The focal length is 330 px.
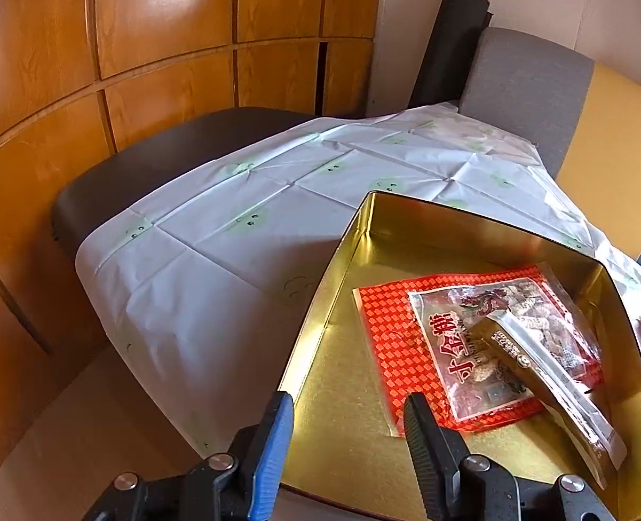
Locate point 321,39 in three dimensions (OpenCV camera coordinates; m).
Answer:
(-0.016, -0.790, 0.970)

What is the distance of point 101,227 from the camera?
36.7 cm

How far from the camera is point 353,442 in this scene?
0.605 ft

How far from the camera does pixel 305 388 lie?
0.699 feet

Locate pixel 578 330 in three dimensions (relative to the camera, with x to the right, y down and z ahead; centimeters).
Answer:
(23.0, 5.3, 22.2)

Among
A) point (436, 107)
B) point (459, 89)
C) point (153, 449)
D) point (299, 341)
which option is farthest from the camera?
point (459, 89)

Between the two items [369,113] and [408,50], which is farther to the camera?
[369,113]

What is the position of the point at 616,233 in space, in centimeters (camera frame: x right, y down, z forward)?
(89.2, -13.3, 70.1)

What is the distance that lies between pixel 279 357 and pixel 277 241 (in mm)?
138

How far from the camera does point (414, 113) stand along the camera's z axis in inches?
29.94

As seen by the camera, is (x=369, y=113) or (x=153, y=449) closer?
(x=153, y=449)

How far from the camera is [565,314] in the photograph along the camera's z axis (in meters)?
0.233

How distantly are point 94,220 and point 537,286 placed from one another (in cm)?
55.6

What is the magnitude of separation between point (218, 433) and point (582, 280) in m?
0.383

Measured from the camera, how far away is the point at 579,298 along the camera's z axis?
0.922ft

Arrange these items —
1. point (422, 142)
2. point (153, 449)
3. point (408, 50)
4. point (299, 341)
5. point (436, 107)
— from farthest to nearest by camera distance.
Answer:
1. point (408, 50)
2. point (436, 107)
3. point (153, 449)
4. point (422, 142)
5. point (299, 341)

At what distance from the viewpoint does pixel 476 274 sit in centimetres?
28.6

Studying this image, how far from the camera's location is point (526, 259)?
29.7 cm

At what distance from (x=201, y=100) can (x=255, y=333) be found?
0.745m

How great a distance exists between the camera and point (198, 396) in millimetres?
214

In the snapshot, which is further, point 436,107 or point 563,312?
point 436,107

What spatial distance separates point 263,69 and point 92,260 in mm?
789

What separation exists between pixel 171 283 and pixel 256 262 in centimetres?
8.6
